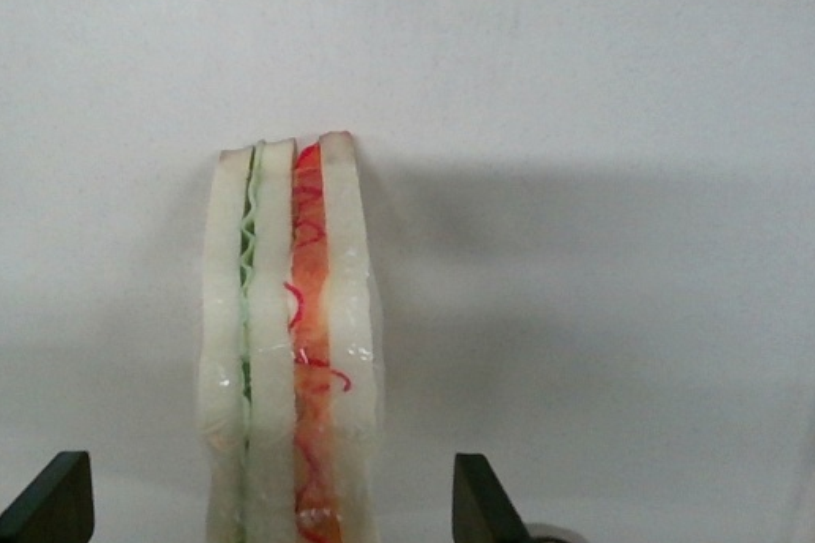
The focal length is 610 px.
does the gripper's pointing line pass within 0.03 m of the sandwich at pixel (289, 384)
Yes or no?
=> yes
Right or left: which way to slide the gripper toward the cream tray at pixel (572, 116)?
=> right
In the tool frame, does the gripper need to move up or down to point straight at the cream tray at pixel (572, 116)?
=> up
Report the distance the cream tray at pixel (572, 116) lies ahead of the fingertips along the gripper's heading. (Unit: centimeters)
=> 6
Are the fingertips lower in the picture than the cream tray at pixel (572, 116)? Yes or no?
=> yes
